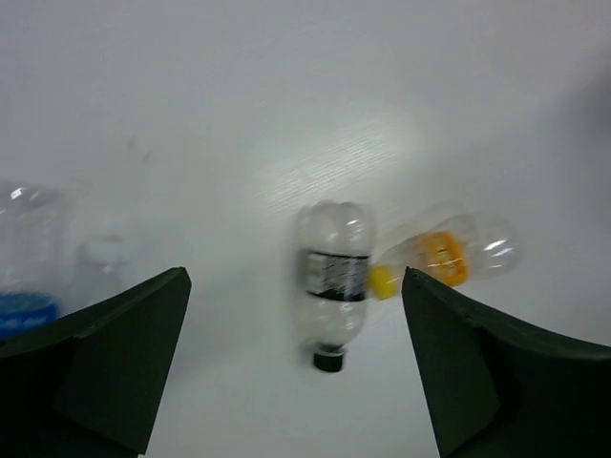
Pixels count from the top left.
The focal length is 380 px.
Q1. Suppose someone mistakenly exchanged the positions of the blue-labelled bottle located at x=28, y=262 and the black-capped bottle located at x=331, y=281. Would the blue-labelled bottle located at x=28, y=262 end up on the right or left of the black-capped bottle located at x=331, y=281 from this camera's view?
A1. right

Q2. A tight bounding box around the yellow-orange bottle located at x=449, y=252 must grow to also include the black-capped bottle located at x=331, y=281. Which side edge has to be pushed outward, the right or left one?
A2. left

Q3. In the picture, is moving to the blue-labelled bottle located at x=28, y=262 from the centre a move towards or away from the right edge?
A3. away from

